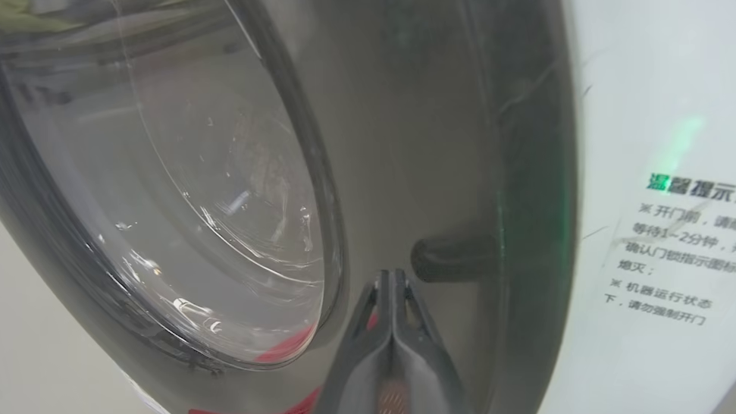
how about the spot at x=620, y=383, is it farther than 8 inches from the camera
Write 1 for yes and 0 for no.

0

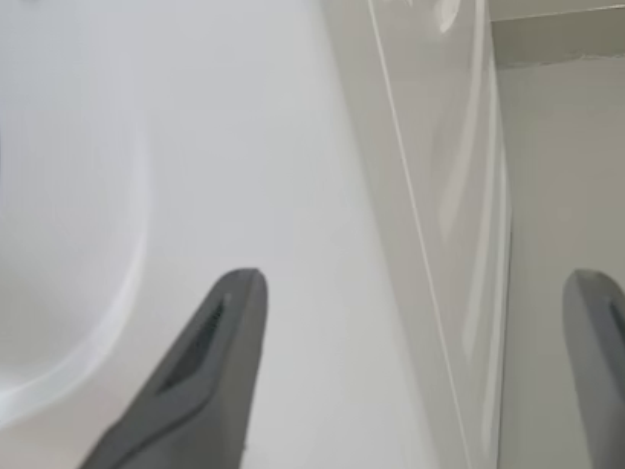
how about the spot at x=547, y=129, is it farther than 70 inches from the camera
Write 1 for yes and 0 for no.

0

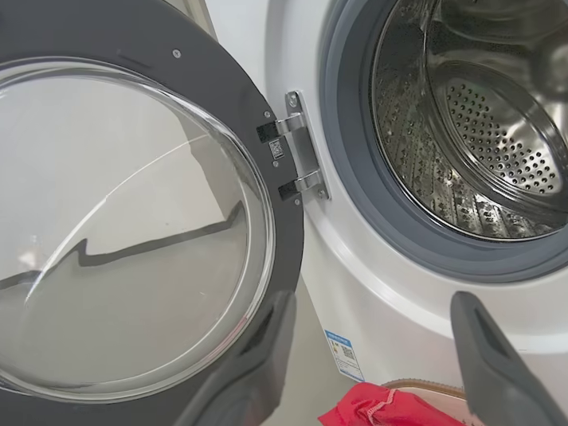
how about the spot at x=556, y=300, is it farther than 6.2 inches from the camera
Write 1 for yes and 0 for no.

1

